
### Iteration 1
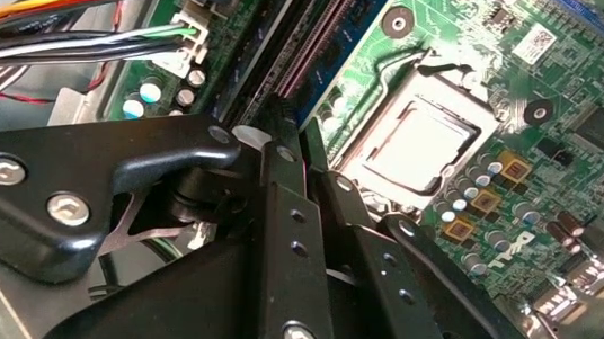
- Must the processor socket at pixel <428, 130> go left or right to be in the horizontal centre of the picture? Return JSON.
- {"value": "left"}
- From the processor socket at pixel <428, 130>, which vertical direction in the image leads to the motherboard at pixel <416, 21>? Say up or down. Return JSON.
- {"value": "up"}

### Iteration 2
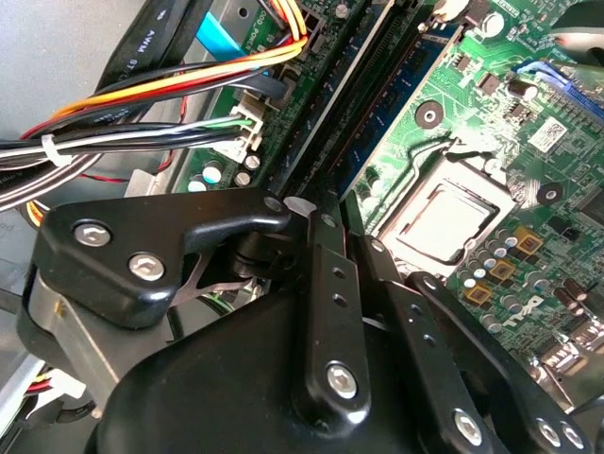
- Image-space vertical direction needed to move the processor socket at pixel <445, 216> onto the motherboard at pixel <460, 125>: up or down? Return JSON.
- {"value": "up"}
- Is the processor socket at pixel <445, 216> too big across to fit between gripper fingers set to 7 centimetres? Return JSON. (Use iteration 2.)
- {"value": false}
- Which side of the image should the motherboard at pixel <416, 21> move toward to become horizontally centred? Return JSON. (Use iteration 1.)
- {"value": "left"}
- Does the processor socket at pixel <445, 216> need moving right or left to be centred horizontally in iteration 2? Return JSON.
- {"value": "left"}
